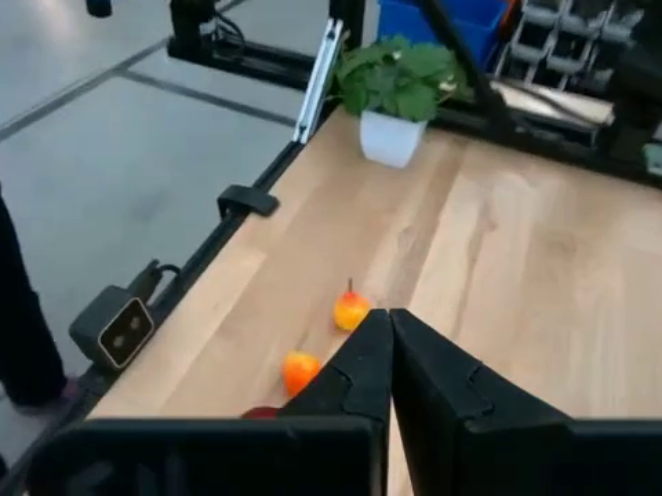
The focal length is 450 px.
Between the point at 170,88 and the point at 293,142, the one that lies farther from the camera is the point at 170,88.
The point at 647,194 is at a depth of 51.7 centimeters.
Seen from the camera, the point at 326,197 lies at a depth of 48.7 centimeters.
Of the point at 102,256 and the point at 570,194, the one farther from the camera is the point at 102,256.
